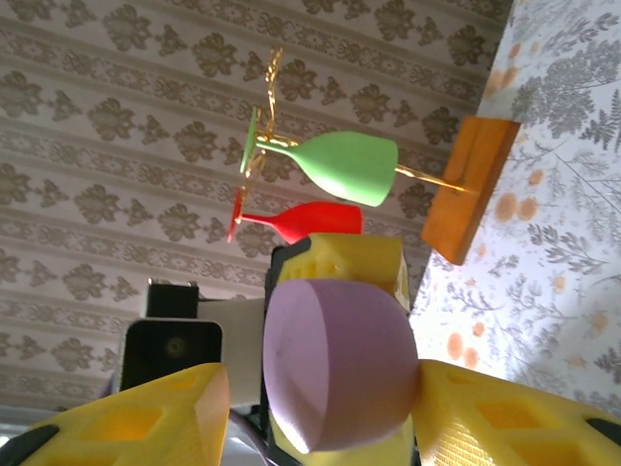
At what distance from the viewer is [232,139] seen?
65.4cm

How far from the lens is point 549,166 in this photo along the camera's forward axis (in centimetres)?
44.2

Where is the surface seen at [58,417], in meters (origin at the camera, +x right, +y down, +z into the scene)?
(-0.044, 0.032, 0.067)

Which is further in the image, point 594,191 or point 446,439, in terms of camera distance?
point 594,191

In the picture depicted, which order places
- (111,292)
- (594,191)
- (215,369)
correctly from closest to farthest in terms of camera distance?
(215,369) < (594,191) < (111,292)

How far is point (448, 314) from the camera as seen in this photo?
0.573 metres

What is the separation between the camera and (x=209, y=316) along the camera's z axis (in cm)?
18.9

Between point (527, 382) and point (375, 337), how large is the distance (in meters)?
0.412

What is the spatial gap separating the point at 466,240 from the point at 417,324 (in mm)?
179

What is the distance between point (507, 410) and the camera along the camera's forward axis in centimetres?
7.1

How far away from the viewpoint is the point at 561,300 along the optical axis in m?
0.386

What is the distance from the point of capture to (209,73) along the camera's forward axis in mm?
625

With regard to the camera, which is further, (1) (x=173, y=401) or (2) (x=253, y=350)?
(2) (x=253, y=350)

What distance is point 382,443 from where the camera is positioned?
0.104 meters

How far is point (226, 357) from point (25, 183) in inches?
24.71

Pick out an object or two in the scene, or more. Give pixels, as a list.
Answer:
- red glass [301, 222]
- green glass [346, 165]

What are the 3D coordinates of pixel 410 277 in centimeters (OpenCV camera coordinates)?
(19.7, 8.7, 75.6)

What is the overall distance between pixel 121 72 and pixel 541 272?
65.5 centimetres
